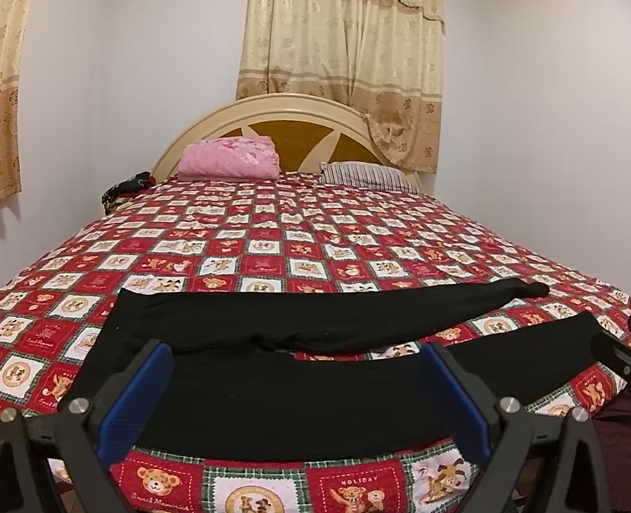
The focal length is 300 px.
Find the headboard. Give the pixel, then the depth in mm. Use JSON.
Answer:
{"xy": [283, 121], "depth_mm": 1796}

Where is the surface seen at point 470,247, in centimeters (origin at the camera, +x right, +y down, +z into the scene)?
(51.1, -3.0, 87.2)

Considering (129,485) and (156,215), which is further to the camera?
(156,215)

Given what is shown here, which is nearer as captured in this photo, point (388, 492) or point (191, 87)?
point (388, 492)

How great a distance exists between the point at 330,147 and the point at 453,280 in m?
1.532

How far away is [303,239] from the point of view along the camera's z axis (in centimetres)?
77.7

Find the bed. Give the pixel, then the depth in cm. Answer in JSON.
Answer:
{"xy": [254, 237], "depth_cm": 75.0}

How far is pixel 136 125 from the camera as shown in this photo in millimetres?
1667

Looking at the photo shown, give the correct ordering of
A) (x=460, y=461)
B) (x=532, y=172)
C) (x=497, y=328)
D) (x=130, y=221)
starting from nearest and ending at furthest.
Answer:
(x=460, y=461) → (x=497, y=328) → (x=130, y=221) → (x=532, y=172)

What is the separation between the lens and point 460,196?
214.0 centimetres

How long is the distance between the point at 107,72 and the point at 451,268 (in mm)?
2456

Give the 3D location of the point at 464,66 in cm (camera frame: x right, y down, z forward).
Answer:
(121.3, -148.8, 175.8)

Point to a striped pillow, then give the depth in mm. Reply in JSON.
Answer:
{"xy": [365, 175], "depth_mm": 1687}

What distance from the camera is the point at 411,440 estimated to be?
0.829 ft

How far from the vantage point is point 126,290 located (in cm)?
41.6

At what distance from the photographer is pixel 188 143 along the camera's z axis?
1.756 meters

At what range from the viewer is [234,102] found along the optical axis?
1.713 metres

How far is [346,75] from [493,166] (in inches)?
50.62

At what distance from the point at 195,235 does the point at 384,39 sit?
196.1 centimetres

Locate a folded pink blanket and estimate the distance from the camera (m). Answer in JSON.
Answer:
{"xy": [230, 158], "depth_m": 1.498}

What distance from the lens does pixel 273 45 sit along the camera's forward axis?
1.591 metres
